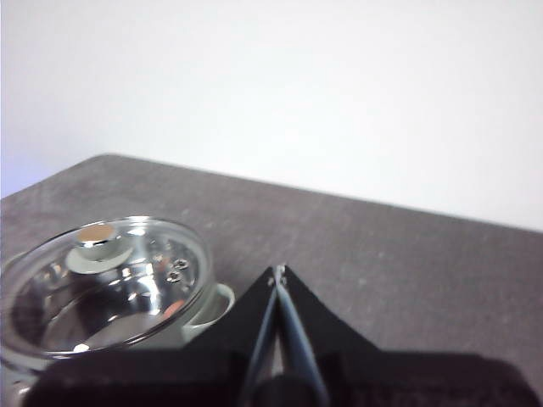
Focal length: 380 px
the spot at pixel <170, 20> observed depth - 86 centimetres
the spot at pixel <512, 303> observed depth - 58 centimetres
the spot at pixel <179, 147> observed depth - 102 centimetres
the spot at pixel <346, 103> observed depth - 79 centimetres
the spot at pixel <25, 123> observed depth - 120 centimetres
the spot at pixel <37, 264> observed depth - 48 centimetres
